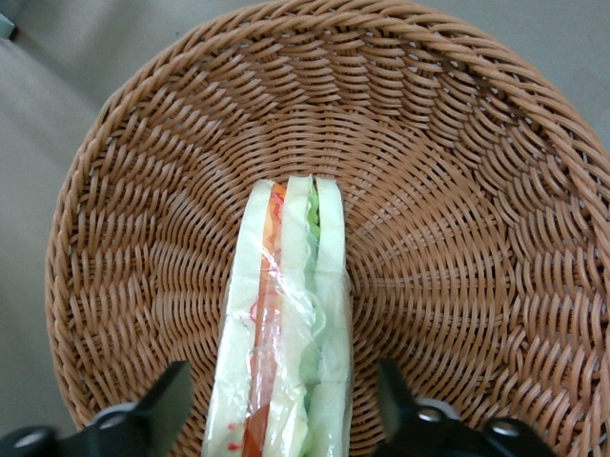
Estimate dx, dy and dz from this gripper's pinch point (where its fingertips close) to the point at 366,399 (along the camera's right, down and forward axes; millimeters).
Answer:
(46, 44, 51)

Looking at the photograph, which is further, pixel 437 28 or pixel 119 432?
pixel 437 28

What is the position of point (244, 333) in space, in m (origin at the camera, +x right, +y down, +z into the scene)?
(-0.024, 0.038, 0.140)

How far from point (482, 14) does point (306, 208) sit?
15.7 cm

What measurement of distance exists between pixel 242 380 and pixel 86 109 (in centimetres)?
24.5

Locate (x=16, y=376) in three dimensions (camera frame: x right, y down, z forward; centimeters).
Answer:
(-22.5, 11.0, 28.5)

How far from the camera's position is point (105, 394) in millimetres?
215

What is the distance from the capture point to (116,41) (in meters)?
0.264

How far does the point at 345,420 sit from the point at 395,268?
97mm

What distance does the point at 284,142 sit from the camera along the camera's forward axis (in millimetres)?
220

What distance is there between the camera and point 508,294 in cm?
19.9

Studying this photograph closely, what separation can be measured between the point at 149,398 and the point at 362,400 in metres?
0.134

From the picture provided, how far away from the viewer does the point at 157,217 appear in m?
0.245

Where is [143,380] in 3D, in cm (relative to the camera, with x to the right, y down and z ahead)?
(-10.3, 9.2, 23.1)

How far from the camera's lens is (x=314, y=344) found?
0.139 metres

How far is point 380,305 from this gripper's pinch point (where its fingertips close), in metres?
0.074

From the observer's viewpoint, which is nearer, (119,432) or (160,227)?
(119,432)

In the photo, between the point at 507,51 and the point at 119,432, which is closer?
the point at 119,432

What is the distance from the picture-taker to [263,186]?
0.200 metres

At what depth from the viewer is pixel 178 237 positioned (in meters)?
0.237

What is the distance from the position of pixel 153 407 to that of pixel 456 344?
0.157 metres

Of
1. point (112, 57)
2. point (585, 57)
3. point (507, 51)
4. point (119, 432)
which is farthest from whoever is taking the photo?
point (112, 57)

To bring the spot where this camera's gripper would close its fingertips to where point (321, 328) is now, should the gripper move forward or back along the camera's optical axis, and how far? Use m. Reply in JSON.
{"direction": "back", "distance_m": 0.020}

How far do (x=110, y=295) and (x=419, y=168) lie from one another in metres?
0.202

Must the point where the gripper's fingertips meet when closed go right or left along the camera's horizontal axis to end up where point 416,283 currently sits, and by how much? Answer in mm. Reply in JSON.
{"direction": "right", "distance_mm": 73}

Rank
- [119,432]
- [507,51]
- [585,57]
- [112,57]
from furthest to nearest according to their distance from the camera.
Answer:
[112,57] > [585,57] > [507,51] > [119,432]

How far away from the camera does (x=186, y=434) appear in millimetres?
226
